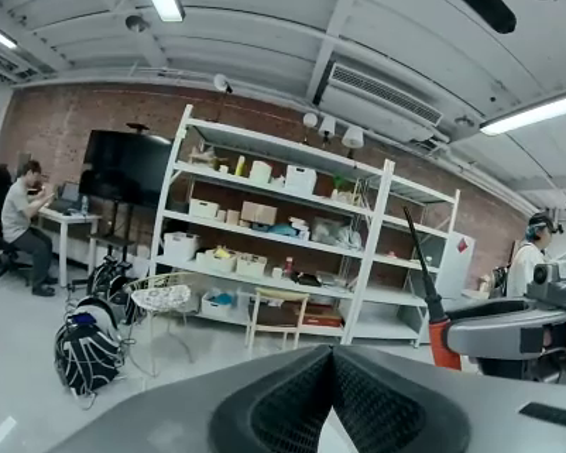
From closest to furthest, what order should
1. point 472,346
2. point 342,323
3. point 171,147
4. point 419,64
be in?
point 472,346, point 419,64, point 171,147, point 342,323

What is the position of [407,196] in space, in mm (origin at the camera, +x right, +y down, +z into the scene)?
(1576, -406, 2434)

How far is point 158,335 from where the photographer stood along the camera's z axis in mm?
1593

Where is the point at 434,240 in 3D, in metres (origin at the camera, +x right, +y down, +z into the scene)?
(1.785, 0.151, 2.136)

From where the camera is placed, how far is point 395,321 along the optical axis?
2332 mm

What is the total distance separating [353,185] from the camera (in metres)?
2.40

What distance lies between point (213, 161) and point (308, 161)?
926 millimetres

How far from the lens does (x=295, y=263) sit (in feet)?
7.88

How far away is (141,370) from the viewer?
1.16 metres

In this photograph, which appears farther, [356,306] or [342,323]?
[342,323]

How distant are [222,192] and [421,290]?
2625 millimetres

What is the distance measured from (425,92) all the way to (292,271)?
2380mm

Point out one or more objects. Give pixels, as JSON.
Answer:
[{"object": "backpack", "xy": [86, 350]}]

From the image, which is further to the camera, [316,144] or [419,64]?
[316,144]

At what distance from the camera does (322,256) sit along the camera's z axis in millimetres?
2417

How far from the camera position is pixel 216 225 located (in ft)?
6.04

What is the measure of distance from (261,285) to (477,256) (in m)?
3.43

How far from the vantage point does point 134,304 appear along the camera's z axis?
65.33 inches
